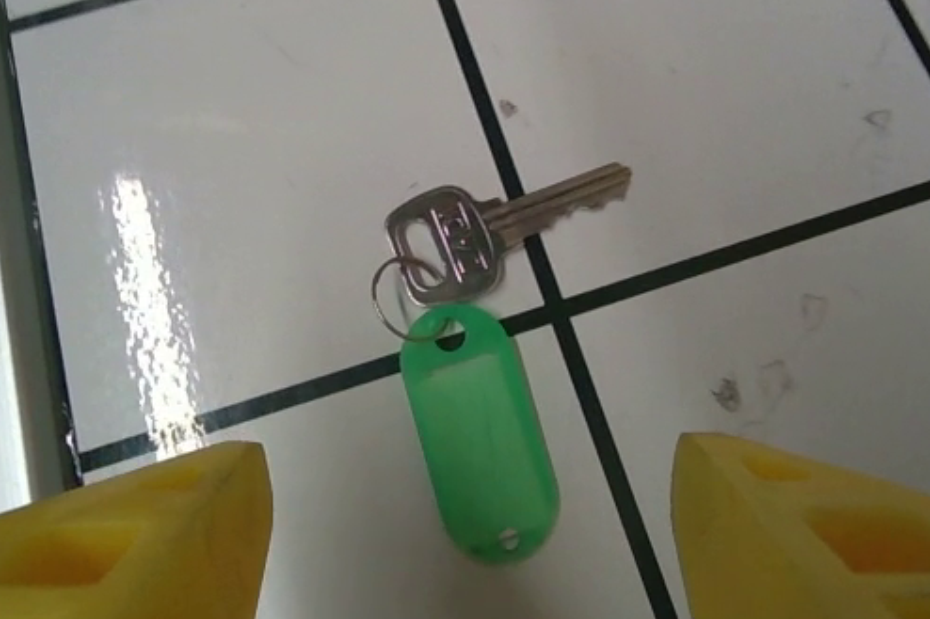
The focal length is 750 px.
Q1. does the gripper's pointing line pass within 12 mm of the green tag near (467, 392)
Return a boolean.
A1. false

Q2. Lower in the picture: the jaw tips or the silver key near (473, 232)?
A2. the jaw tips

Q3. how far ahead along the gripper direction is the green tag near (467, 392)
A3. approx. 0.045 m

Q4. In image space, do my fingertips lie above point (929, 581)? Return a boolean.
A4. true

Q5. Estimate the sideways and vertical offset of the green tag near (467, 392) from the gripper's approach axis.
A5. right 0.001 m, down 0.025 m

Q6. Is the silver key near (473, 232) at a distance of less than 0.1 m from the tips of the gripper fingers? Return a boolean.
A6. true

